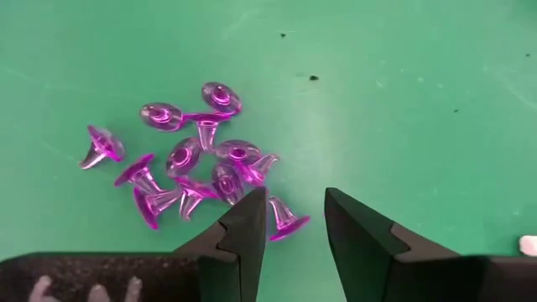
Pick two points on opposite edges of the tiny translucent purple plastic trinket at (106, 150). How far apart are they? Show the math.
True span ≈ 1.8 cm
Edge pixels: (90, 147), (124, 155)
Span in pixels = √((124 - 90)² + (155 - 147)²) = 35 px
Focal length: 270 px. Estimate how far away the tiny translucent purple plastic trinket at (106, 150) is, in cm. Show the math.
Distance = focal length · true span / span in pixels = 270 · 1.8 / 35 = 13.9 cm
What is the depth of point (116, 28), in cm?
15.3
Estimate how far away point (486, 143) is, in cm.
16.8
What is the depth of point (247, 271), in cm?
6.9
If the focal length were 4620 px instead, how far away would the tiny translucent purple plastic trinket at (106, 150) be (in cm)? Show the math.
Distance = focal length · true span / span in pixels = 4620 · 1.8 / 35 = 237.6 cm
